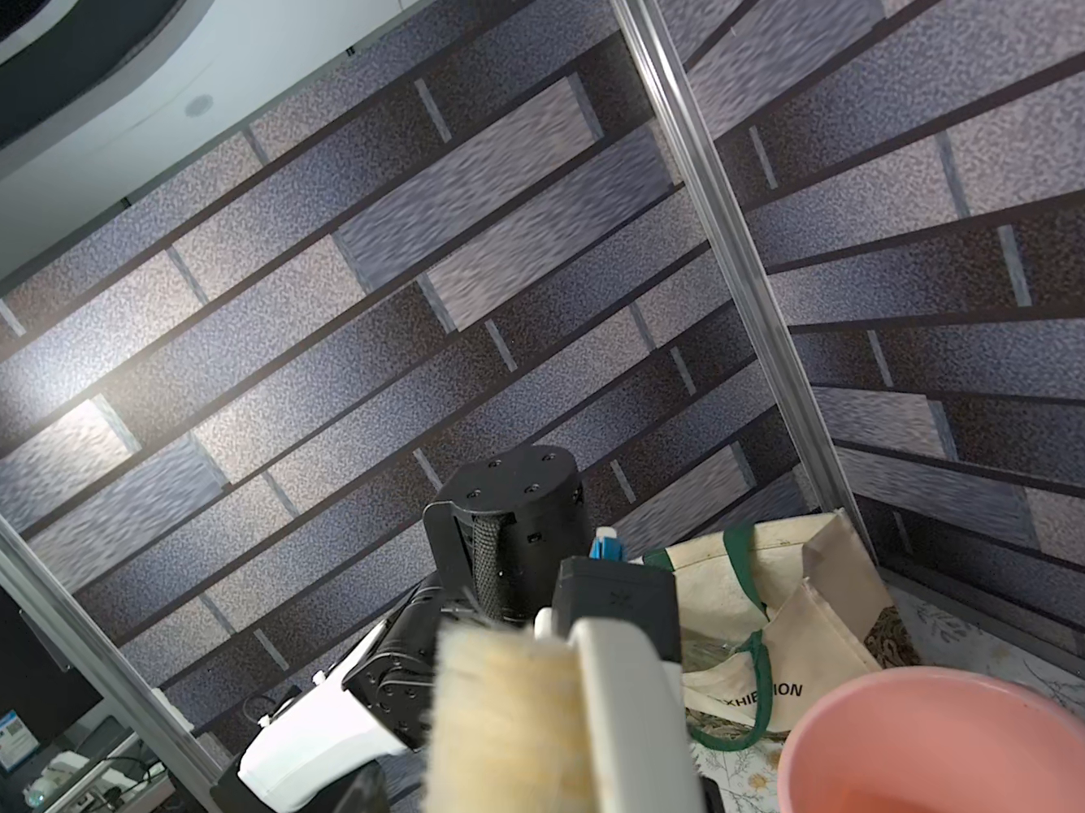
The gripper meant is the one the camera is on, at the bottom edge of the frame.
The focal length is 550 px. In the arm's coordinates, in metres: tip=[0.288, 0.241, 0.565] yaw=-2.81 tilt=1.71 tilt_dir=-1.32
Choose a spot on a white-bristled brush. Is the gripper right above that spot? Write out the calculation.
White-bristled brush: pixel (590, 706)
Where the gripper would land: (496, 796)
Gap right in the image ≈ 0.024 m
Gap up in the image ≈ -0.010 m (as if seen from straight overhead; perspective puts the point's pixel above the landing spot)
Image right, in the arm's axes = (cos(yaw), sin(yaw)) = (cos(-2.81), sin(-2.81)) = (-0.946, -0.326)
Image up, in the arm's axes = (-sin(yaw), cos(yaw)) = (0.326, -0.946)
Move = gap right × image right + gap up × image up = 0.024 × (-0.946, -0.326) + (-0.010) × (0.326, -0.946) = (-0.026, 0.002) m
Goal = tip + move = (0.288, 0.241) + (-0.026, 0.002) = (0.262, 0.243) m
Length of the move = √((-0.026)² + 0.002²) = 0.026 m
Lined up (within 0.02 m)? 0.026 ≥ 0.02, so no
